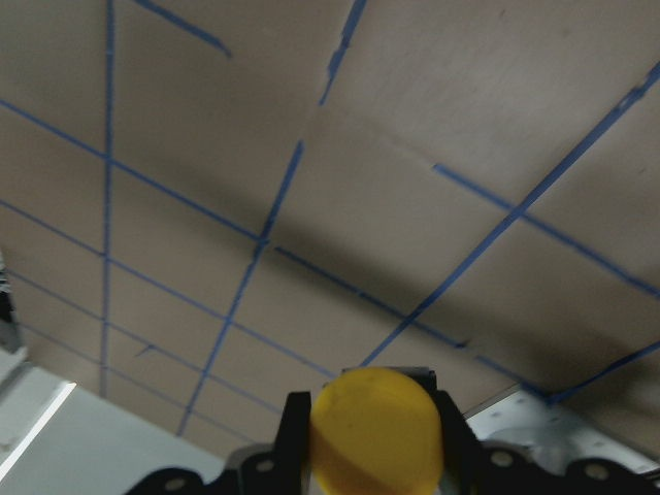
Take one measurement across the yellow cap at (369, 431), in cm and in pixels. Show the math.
Actual size ≈ 3.6 cm
Endpoints: (310, 431), (440, 431)
Apparent size = 440 − 310 = 130 px
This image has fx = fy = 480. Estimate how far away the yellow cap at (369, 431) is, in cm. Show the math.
Distance = focal length × actual size / apparent size = 480 × 3.6 / 130 = 13.3 cm
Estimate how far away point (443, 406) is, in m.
0.144
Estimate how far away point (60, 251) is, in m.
0.875
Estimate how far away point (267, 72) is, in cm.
49.2
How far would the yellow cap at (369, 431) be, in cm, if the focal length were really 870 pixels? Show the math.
Distance = focal length × actual size / apparent size = 870 × 3.6 / 130 = 24.1 cm
